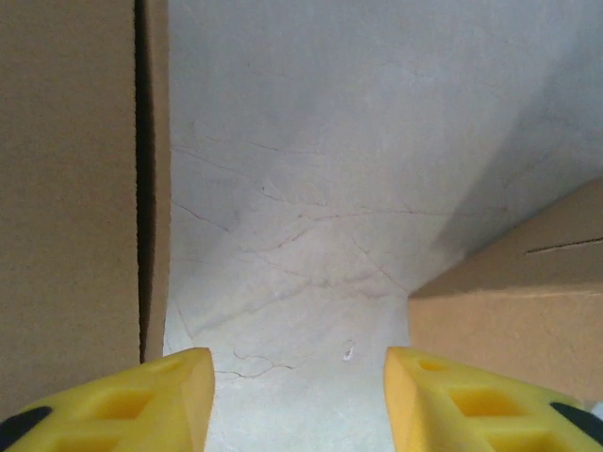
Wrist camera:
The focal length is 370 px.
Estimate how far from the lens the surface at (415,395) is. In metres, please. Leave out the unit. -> 0.072
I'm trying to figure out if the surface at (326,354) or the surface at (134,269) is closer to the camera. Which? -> surface at (134,269)
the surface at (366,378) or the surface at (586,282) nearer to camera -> surface at (586,282)
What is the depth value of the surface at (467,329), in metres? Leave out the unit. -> 0.184
